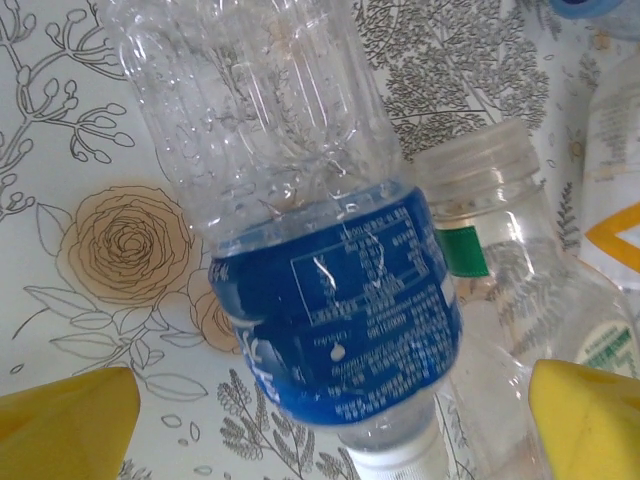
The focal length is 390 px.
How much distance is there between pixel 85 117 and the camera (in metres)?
0.119

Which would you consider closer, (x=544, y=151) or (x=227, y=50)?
(x=227, y=50)

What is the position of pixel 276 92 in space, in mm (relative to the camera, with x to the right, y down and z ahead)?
(-17, -54, 142)

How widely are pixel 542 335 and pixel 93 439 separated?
126mm

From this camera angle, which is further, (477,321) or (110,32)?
(477,321)

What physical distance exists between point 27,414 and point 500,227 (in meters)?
0.131

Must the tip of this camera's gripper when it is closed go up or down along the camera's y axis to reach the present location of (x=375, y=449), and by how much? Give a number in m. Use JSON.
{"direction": "down", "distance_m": 0.025}

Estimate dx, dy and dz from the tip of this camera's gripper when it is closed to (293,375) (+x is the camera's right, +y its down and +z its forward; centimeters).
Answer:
(-0.9, -0.4, -0.5)

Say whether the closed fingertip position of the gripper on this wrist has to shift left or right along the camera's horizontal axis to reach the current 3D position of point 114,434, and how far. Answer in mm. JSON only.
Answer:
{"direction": "left", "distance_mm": 48}

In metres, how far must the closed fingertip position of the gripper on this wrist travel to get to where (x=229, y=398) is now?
0.059

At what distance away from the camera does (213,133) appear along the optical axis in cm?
13.4

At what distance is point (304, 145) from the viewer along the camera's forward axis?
147 mm

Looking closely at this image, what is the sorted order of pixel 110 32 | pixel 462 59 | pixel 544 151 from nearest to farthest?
pixel 110 32 → pixel 462 59 → pixel 544 151

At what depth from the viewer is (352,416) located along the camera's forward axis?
3.59 inches

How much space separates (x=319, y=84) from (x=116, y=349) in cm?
11.7

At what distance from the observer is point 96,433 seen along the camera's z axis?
80mm

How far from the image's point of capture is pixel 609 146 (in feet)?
0.574

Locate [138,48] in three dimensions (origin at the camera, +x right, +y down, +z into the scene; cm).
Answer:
(-6.0, -6.2, 12.5)

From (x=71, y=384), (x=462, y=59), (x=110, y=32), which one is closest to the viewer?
(x=71, y=384)

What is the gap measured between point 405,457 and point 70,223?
0.122 meters

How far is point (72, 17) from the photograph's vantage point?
0.386 feet

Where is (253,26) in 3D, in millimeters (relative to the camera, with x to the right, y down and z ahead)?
(-25, -77, 139)

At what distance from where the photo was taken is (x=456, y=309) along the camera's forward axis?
103 millimetres

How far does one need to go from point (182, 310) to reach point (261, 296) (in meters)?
0.056

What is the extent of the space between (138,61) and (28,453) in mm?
112

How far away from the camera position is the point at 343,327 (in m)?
0.086

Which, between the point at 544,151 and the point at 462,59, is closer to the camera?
the point at 462,59
